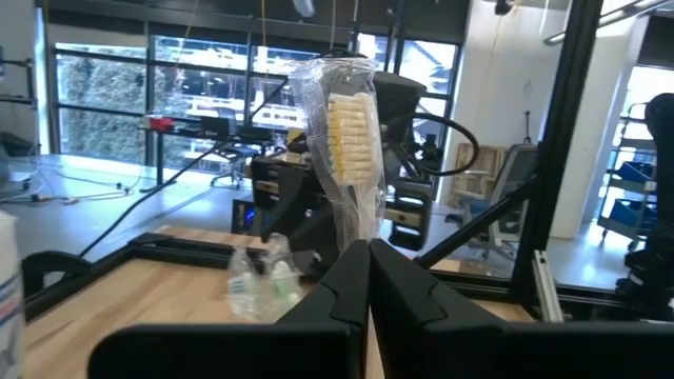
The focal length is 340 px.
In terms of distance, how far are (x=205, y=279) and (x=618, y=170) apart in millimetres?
4608

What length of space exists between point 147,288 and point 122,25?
4.991 meters

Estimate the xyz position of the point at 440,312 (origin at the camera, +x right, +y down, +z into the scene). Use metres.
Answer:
(0.018, 0.022, 0.062)

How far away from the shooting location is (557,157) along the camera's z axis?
56.2cm

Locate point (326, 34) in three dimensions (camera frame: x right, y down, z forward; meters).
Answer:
(-0.152, -1.967, 4.216)

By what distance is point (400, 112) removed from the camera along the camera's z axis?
33.9 centimetres

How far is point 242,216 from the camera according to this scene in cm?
245.3

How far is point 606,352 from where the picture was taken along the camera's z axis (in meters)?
0.036

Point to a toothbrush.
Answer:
(353,158)

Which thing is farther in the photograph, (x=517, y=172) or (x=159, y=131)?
(x=159, y=131)

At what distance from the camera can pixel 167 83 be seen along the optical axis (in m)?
4.352

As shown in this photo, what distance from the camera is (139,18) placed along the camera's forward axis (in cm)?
423.2

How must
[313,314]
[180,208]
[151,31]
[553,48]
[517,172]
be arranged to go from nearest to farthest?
1. [313,314]
2. [517,172]
3. [180,208]
4. [553,48]
5. [151,31]

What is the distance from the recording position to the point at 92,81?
4.379 m

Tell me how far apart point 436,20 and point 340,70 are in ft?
15.469

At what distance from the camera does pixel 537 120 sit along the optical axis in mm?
3985

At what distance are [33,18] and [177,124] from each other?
7.219 feet

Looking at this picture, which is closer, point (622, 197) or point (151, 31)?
point (622, 197)
